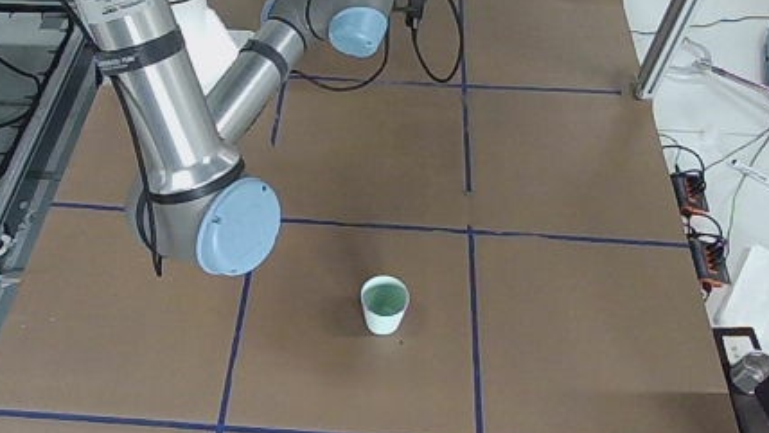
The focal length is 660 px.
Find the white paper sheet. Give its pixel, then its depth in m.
(755, 297), 1.262 m
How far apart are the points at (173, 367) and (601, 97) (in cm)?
105.3
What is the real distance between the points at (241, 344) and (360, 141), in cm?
50.6
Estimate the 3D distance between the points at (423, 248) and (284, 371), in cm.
34.1
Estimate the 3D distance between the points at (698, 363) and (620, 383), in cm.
13.9
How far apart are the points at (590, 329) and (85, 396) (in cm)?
83.5
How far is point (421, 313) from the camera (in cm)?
114.1
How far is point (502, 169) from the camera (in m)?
1.324
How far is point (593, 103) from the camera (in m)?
1.443
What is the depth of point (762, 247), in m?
1.335
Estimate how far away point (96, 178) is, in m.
1.306
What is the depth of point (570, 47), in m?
1.546
